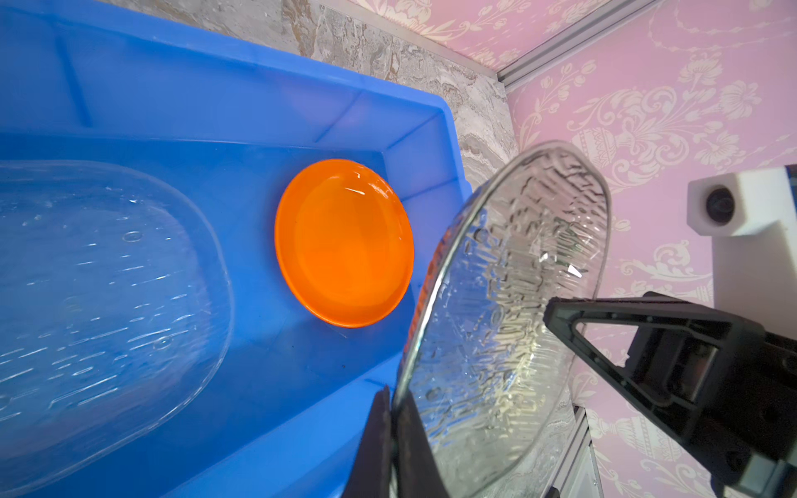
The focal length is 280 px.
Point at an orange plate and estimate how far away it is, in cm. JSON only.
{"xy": [341, 225], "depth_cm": 27.1}
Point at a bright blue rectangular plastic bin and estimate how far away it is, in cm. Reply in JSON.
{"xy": [217, 113], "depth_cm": 18.3}
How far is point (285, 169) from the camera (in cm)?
25.1
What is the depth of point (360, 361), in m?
0.274
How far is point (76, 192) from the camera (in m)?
0.164
